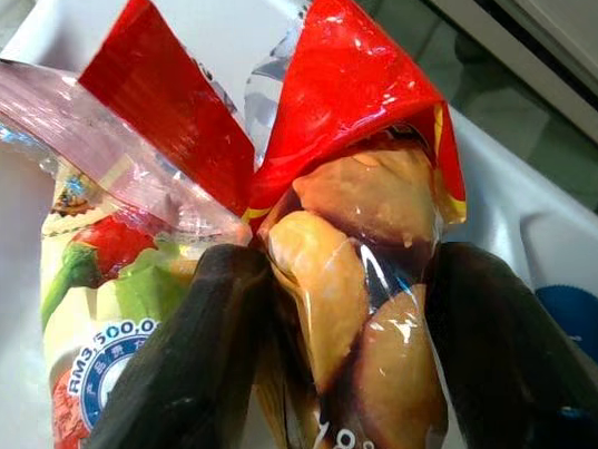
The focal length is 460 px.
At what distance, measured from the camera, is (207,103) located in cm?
9.4

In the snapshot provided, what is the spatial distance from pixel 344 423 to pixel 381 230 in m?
0.03

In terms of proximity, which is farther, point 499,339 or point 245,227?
point 245,227

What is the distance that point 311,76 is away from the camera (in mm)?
90

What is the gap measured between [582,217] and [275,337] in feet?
0.38

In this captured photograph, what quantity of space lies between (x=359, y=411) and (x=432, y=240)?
3.2cm

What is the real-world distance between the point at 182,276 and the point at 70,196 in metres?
0.03

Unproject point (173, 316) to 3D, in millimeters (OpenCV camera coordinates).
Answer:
(-19, 14, 70)

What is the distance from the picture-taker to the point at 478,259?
8.4 cm

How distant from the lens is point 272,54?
0.307 feet

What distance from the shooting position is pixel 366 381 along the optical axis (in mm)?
70

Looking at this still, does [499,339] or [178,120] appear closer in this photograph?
[499,339]

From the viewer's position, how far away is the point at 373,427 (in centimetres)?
7.0

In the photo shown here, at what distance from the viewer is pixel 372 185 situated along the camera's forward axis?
3.10 inches

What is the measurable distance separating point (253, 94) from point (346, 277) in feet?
0.15

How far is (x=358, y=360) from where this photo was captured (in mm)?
71

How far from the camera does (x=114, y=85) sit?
0.08m

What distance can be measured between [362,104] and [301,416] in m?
0.06

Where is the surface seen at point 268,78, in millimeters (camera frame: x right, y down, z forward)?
(-6, -30, 94)

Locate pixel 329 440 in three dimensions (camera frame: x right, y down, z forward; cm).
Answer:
(0.5, 3.5, 7.2)

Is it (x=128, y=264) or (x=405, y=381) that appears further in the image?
(x=128, y=264)
